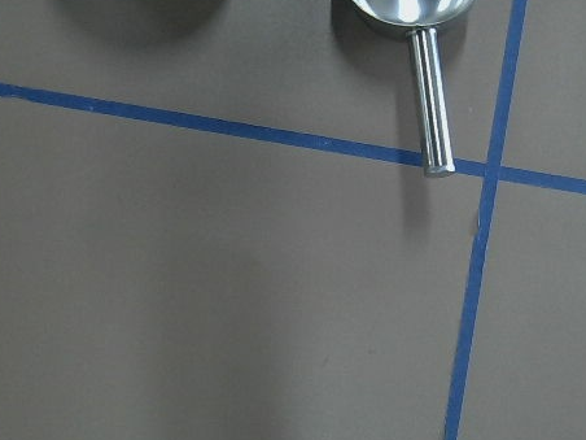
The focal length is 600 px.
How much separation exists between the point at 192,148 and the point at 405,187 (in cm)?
15.3

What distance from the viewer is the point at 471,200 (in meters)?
0.416

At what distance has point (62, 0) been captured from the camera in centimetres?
43.5

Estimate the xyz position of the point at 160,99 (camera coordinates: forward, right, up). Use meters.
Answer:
(0.430, -0.095, 0.086)

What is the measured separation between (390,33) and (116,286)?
25.7 cm

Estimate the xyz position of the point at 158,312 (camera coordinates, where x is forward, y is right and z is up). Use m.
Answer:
(0.425, -0.094, -0.064)

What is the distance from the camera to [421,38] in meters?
0.375

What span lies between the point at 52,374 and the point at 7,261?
86 mm

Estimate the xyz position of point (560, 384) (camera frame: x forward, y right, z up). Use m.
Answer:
(0.409, 0.184, -0.114)

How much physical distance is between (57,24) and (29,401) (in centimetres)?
26.8

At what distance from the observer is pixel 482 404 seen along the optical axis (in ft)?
1.350

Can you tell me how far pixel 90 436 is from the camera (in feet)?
1.391

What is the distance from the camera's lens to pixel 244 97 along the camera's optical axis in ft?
1.400

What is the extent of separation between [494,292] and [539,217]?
0.062 metres

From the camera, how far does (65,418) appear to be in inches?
16.74

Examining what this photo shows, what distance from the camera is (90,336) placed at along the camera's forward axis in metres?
0.426

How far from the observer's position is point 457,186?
41.7 centimetres

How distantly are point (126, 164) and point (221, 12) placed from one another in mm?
128
